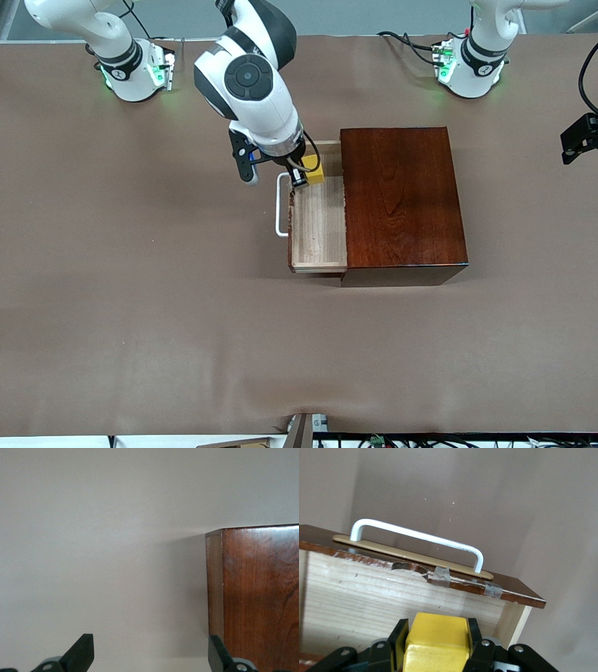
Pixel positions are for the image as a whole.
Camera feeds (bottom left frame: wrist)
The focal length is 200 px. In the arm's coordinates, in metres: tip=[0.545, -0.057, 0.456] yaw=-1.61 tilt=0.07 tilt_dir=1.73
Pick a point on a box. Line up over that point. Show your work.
Box: at (272, 598)
Going straight down, the gripper lands at: (169, 576)
Gap right in the image ~ 0.219 m
Gap up in the image ~ -0.023 m
Image right, in the arm's axes = (cos(yaw), sin(yaw)) = (cos(-1.61), sin(-1.61)) = (-0.039, -0.999)
Image up, in the arm's axes = (-sin(yaw), cos(yaw)) = (0.999, -0.039)
Move = gap right * image right + gap up * image up = 0.219 * (-0.039, -0.999) + (-0.023) * (0.999, -0.039) = (-0.032, -0.218) m
Goal = tip + move = (0.545, -0.057) + (-0.032, -0.218) = (0.513, -0.275) m
Distance to move = sqrt((-0.032)**2 + (-0.218)**2) = 0.220 m
Lined up before the move (within 0.02 m)? 0.220 >= 0.02, so no
